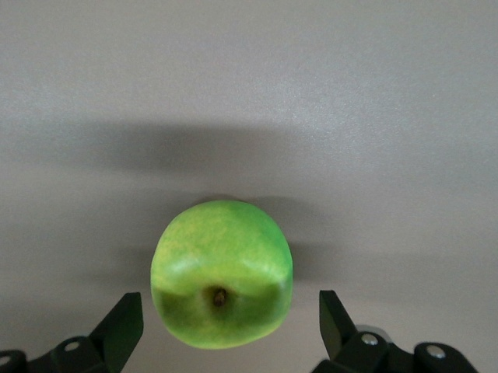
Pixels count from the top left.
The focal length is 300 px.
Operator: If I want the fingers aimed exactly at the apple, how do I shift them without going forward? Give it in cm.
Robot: Left: 0.3 centimetres, up: 2.4 centimetres.
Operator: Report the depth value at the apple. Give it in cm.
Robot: Around 14.6 centimetres.
